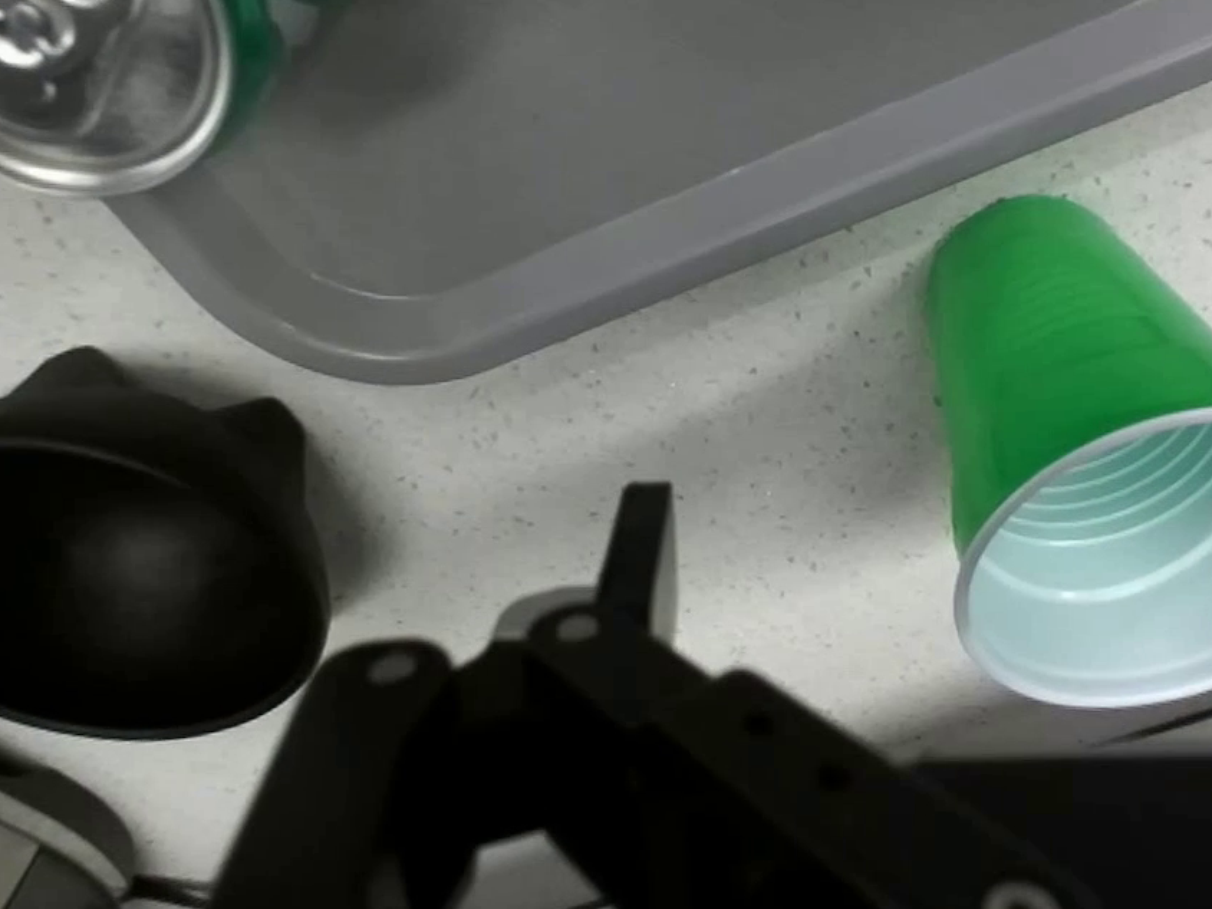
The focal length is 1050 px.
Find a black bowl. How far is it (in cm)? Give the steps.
Position in the image: (75, 570)
Edge pixels: (81, 351), (81, 735)
Size in the image = 735 - 351 = 384 px
Physical size: about 11.7 cm
Depth = focal length * physical size / size in the image = 1050 * 11.7 / 384 = 32.0 cm
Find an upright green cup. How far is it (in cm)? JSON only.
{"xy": [1053, 325], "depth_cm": 24.0}
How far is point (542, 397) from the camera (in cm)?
33.0
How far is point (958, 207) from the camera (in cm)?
29.8
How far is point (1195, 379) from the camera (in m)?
0.21
